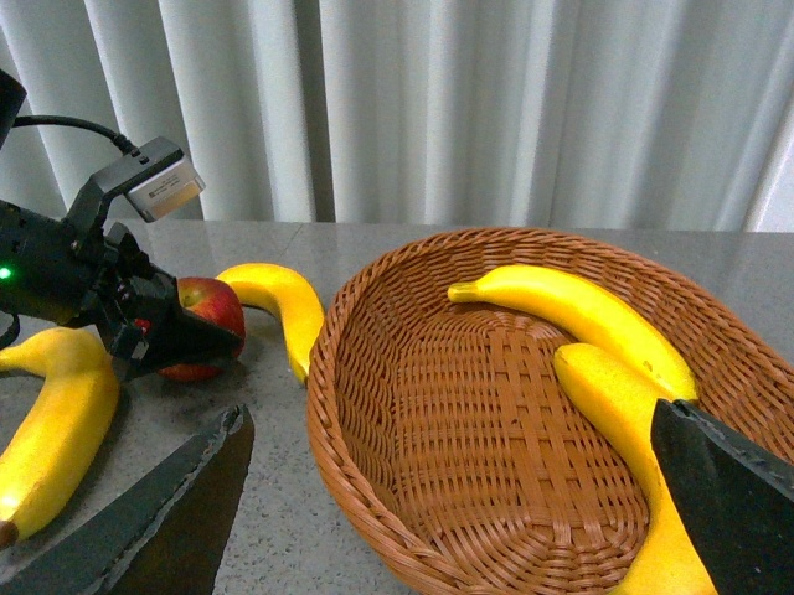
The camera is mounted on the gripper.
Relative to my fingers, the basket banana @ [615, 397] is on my right.
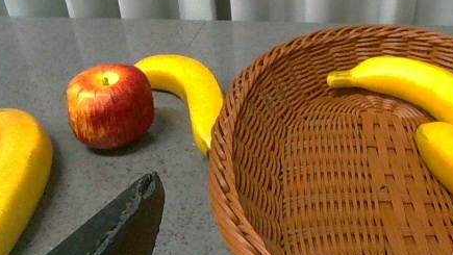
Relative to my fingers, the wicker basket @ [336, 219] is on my right.
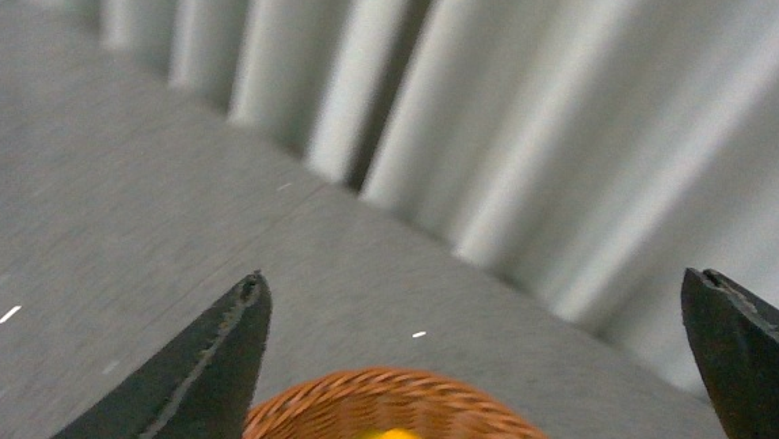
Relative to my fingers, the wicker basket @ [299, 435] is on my left.
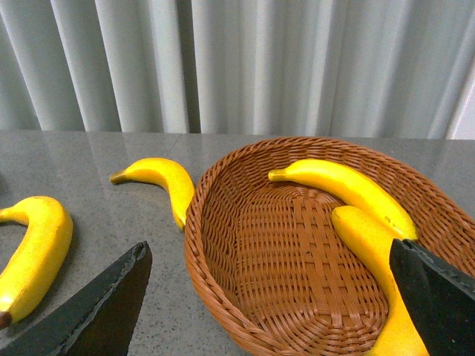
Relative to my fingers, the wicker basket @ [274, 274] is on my right.
